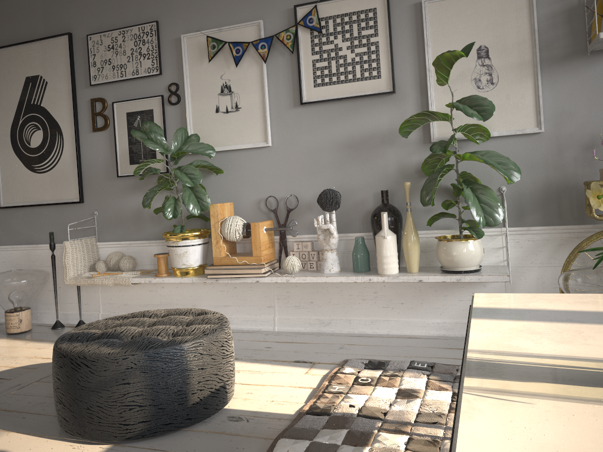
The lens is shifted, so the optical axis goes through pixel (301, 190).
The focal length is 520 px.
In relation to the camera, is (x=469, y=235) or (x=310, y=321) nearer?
(x=469, y=235)

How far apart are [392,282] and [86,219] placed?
2.16m

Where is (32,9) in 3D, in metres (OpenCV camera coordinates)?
(-2.02, -1.36, 3.91)

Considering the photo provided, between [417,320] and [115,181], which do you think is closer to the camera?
[417,320]

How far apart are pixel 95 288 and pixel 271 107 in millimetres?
1859

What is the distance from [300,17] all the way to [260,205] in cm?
119

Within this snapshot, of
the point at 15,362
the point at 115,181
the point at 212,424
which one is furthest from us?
the point at 115,181

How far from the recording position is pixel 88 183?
377cm

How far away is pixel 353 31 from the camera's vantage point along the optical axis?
10.0 feet

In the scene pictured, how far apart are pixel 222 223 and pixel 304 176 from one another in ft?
1.89

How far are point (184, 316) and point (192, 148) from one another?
113 cm

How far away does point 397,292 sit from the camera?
9.96 ft

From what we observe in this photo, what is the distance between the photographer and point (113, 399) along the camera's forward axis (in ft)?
6.09

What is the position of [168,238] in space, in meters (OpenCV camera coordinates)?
(-0.81, 0.29, 3.17)

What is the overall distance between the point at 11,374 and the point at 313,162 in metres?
2.03

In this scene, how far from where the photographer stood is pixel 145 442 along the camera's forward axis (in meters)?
1.89

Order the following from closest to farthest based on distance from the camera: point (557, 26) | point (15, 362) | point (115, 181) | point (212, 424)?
1. point (212, 424)
2. point (557, 26)
3. point (15, 362)
4. point (115, 181)

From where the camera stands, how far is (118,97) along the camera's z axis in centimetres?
366

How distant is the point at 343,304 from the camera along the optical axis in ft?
10.3

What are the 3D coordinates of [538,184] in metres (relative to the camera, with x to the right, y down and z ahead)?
(1.26, -0.03, 2.77)

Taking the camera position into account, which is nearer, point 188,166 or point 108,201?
point 188,166

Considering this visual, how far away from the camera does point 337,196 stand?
296 cm

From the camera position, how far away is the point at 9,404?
234cm
